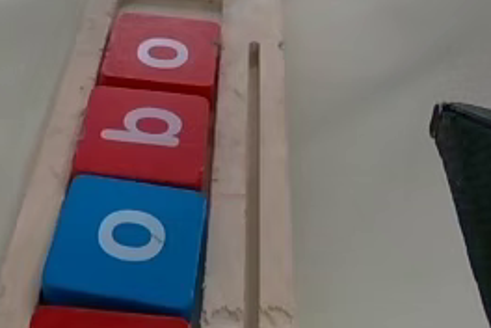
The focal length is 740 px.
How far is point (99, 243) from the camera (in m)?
0.141
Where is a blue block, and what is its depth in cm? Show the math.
Location: (129, 237)
Edge pixels: (54, 238), (202, 255)
Span in pixels = √((202 − 54)² + (255 − 238)²) = 149 px
Actual span ≈ 2.9 cm
Distance from the camera = focal length × actual span / span in pixels = 740 × 2.9 / 149 = 14.4 cm
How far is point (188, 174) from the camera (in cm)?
15.7
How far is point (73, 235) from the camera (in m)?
0.143
